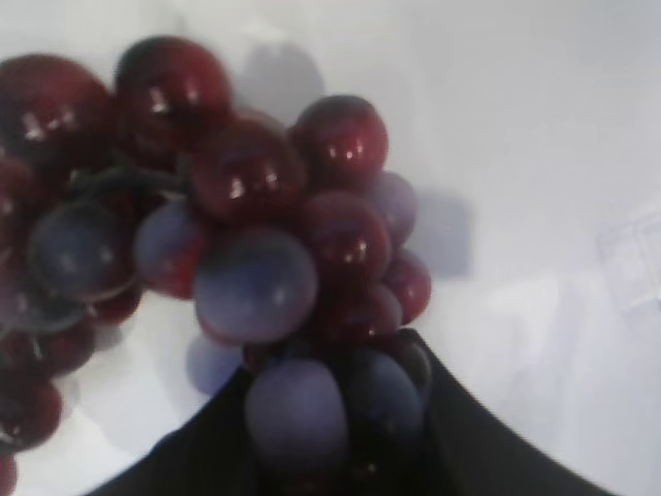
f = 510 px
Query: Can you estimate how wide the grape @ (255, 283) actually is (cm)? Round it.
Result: I'd say 2 centimetres.
